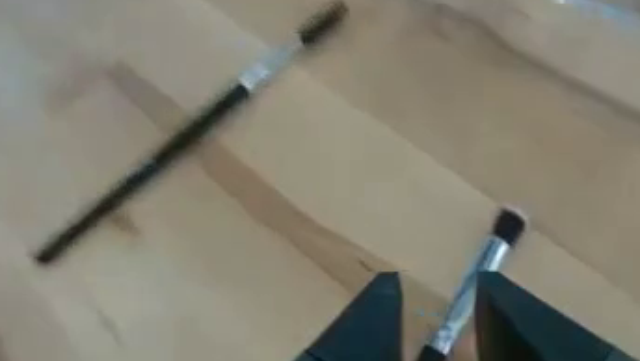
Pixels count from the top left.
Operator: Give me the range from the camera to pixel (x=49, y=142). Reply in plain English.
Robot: About 10.8 inches from the camera.
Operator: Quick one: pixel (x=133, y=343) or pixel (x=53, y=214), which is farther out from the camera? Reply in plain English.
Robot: My answer is pixel (x=53, y=214).
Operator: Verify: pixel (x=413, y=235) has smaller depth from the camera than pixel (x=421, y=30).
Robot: Yes.
